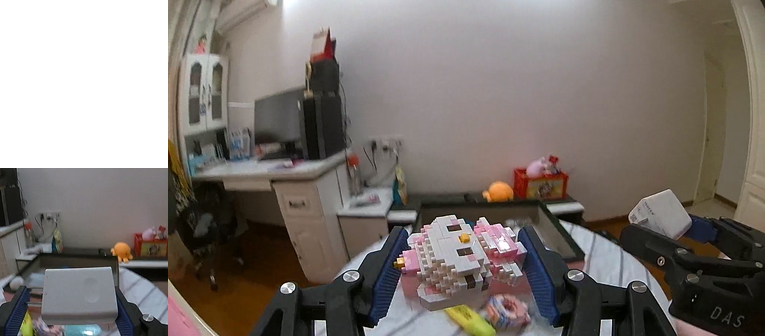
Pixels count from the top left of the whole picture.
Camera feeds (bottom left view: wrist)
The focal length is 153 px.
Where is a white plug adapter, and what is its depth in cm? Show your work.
Pixel: (78, 295)
Opposite edges: (42, 297), (115, 295)
Size in the image = √((115 - 42)² + (297 - 295)²) = 73 px
Real size ≈ 4.8 cm
Depth = focal length · real size / size in the image = 153 · 4.8 / 73 = 10.1 cm
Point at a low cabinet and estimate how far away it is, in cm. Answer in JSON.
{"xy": [152, 266], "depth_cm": 107.2}
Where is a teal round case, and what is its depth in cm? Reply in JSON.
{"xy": [82, 332], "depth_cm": 24.7}
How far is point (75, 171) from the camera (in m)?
1.308
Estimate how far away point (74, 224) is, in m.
1.503
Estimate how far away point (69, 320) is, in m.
0.089
